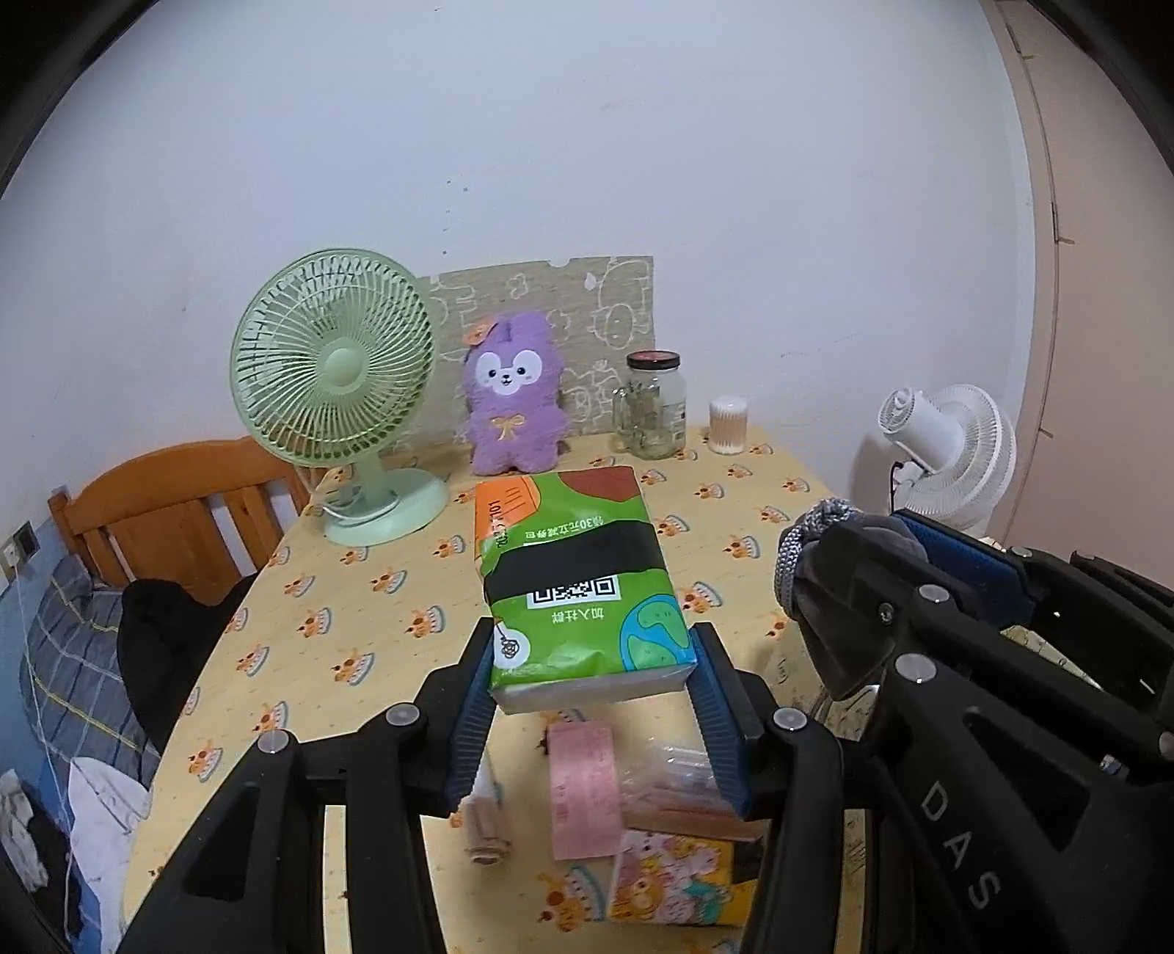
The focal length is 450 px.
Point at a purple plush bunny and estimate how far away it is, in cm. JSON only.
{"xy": [514, 397], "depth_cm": 57.0}
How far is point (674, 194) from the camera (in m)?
0.546
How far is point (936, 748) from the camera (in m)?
0.039
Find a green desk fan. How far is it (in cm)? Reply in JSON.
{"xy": [338, 390], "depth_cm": 35.5}
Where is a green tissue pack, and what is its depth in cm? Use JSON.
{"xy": [580, 580], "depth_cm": 11.6}
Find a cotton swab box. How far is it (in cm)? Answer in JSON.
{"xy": [728, 424], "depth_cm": 60.9}
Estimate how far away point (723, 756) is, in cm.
7.7
